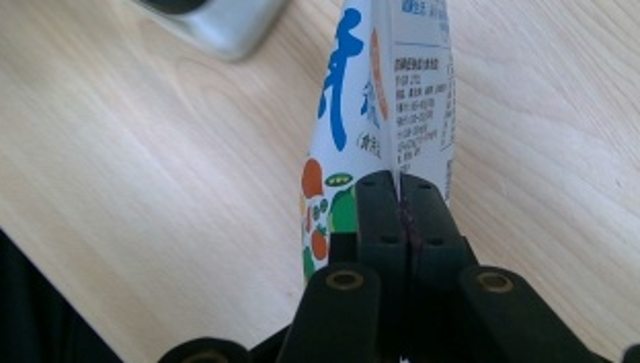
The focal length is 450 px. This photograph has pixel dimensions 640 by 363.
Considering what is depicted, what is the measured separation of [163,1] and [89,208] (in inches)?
5.58

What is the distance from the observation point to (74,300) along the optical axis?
0.852 feet

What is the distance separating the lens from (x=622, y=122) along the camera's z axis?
217mm

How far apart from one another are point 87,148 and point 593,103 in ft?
0.900

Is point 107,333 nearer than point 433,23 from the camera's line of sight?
No

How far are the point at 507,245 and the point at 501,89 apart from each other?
0.267 ft

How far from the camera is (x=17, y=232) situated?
265mm

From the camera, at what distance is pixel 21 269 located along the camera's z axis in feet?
0.976

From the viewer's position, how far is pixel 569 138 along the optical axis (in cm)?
22.1

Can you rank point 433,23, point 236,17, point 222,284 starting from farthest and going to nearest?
point 222,284 > point 236,17 > point 433,23

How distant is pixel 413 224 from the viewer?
86 millimetres

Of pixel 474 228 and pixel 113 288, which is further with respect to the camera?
pixel 113 288

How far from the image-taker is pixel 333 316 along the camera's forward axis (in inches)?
2.51

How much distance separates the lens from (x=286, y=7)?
0.244m

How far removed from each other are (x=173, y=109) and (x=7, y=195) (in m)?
0.109

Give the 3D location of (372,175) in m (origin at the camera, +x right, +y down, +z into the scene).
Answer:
(0.015, -0.002, 0.121)

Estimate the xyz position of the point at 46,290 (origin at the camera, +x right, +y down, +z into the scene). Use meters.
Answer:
(-0.172, 0.069, 0.294)

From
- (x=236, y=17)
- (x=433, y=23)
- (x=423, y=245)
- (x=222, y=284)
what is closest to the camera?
(x=423, y=245)

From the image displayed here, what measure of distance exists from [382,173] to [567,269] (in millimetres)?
155

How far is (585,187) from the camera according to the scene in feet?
0.720

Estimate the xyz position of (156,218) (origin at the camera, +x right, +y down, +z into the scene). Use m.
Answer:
(-0.089, 0.021, 0.253)

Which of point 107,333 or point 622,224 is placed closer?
point 622,224

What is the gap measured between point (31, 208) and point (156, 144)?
0.082m
